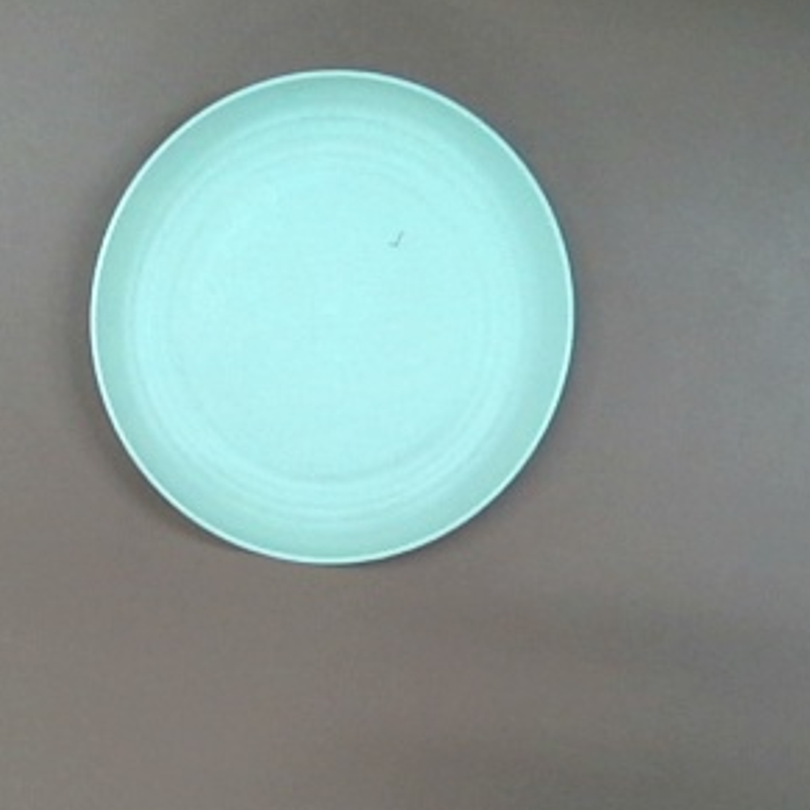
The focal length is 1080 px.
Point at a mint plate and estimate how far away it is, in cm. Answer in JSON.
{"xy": [332, 315], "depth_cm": 51.8}
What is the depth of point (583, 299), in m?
0.52
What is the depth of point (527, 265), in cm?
50.3
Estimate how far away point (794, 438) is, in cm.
53.2
